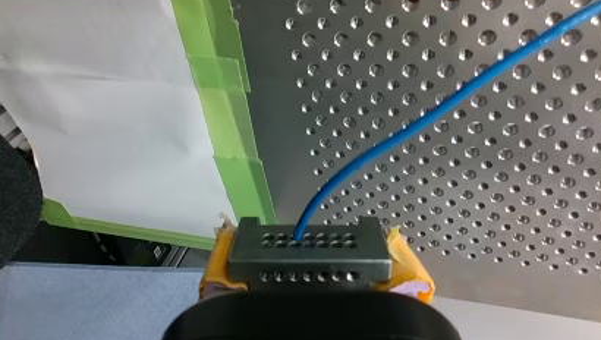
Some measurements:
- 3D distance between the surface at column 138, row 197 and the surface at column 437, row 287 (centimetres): 31.1
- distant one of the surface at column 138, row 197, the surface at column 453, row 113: surface at column 138, row 197
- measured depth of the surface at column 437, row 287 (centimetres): 41.1
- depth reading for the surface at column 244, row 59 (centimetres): 29.8
